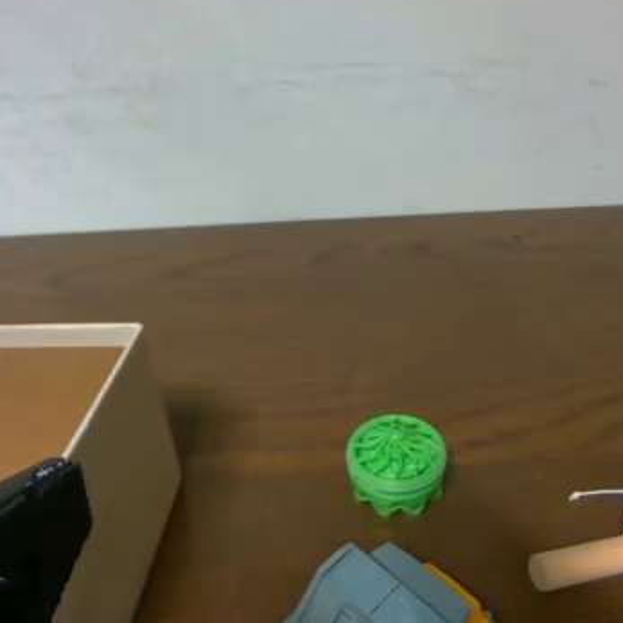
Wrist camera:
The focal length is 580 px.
* **the green ribbed disc width across:** 4.7 centimetres
